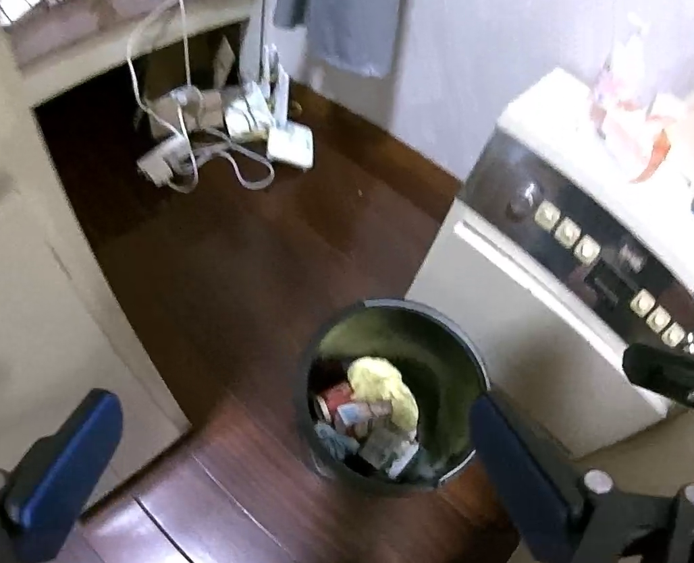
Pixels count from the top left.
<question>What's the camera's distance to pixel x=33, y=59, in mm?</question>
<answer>about 531 mm</answer>
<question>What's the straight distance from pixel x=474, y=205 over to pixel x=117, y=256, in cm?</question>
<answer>about 68.2 cm</answer>
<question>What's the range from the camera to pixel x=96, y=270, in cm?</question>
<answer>about 23.6 cm</answer>
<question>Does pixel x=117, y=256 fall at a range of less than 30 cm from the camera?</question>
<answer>no</answer>
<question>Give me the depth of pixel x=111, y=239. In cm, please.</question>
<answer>about 77.2 cm</answer>
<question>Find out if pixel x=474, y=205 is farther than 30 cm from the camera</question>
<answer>yes</answer>
